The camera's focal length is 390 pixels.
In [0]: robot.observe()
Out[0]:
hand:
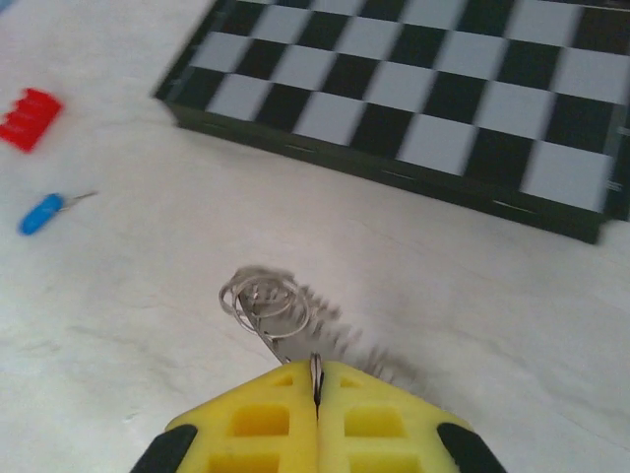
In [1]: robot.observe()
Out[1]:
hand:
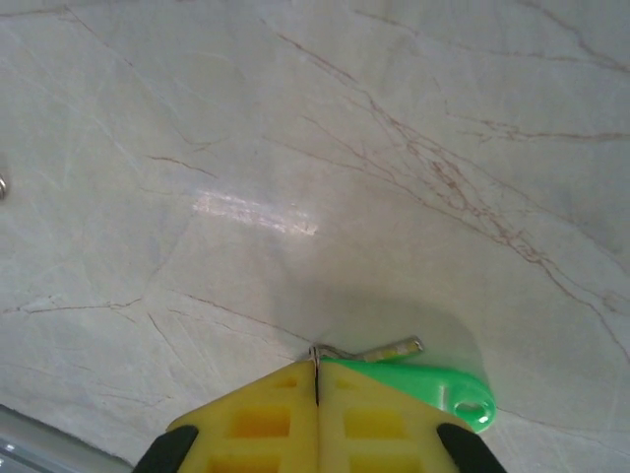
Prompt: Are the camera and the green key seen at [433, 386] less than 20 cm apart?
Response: Yes.

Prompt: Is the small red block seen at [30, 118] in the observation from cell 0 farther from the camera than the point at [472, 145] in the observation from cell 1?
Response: Yes.

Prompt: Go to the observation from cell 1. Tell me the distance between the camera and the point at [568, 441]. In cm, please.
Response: Around 9.1 cm.

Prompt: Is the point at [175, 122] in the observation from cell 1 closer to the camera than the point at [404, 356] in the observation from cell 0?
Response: Yes.

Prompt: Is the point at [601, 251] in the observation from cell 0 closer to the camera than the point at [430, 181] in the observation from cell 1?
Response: No.

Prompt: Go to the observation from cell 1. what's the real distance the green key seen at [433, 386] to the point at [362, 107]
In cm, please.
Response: Around 6.6 cm.

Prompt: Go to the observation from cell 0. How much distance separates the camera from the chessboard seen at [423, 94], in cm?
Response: Around 27.6 cm.

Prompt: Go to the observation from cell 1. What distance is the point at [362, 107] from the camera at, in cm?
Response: Around 7.5 cm.

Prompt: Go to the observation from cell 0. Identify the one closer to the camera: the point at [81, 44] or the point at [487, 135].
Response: The point at [487, 135].

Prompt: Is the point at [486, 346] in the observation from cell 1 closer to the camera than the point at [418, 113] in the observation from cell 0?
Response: Yes.

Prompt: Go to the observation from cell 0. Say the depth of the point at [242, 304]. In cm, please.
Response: Around 28.6 cm.

